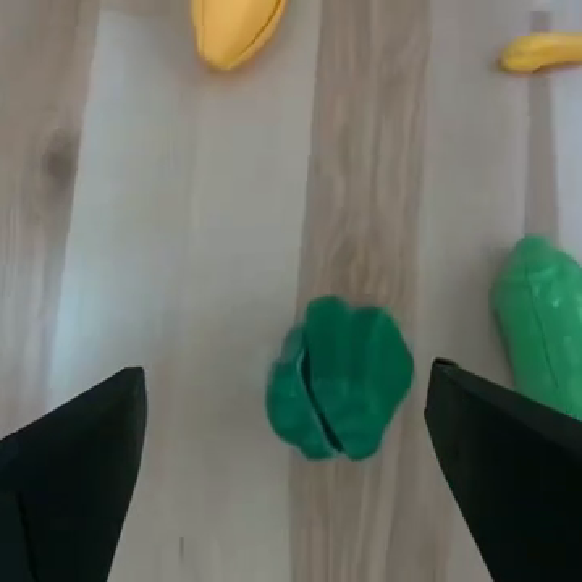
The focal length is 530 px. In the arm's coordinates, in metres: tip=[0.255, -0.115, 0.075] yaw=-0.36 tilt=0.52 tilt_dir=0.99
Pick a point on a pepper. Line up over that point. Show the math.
Pepper: pixel (340, 375)
Going straight down, the gripper lands at: (234, 383)
Offset right in the picture ~ 0.025 m
Offset up in the picture ~ 0.002 m
Picture right, in the arm's axes = (cos(yaw), sin(yaw)) = (cos(-0.36), sin(-0.36)) = (0.936, -0.352)
Picture up, in the arm's axes = (-sin(yaw), cos(yaw)) = (0.352, 0.936)
Move = offset right * picture right + offset up * picture up = 0.025 * (0.936, -0.352) + 0.002 * (0.352, 0.936) = (0.024, -0.007) m
Target = tip + move = (0.255, -0.115) + (0.024, -0.007) = (0.279, -0.122) m
Length of the move = sqrt(0.024**2 + (-0.007)**2) = 0.025 m
Already lined up (within 0.02 m)? 0.025 >= 0.02, so no
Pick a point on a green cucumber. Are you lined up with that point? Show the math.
Green cucumber: pixel (555, 333)
Going straight down, the gripper lands at: (234, 383)
Offset right in the picture ~ 0.107 m
Offset up in the picture ~ 0.016 m
Picture right, in the arm's axes = (cos(yaw), sin(yaw)) = (cos(-0.36), sin(-0.36)) = (0.936, -0.352)
Picture up, in the arm's axes = (-sin(yaw), cos(yaw)) = (0.352, 0.936)
Move = offset right * picture right + offset up * picture up = 0.107 * (0.936, -0.352) + 0.016 * (0.352, 0.936) = (0.106, -0.023) m
Target = tip + move = (0.255, -0.115) + (0.106, -0.023) = (0.361, -0.138) m
Length of the move = sqrt(0.106**2 + (-0.023)**2) = 0.108 m
Lined up (within 0.02 m)? 0.108 >= 0.02, so no
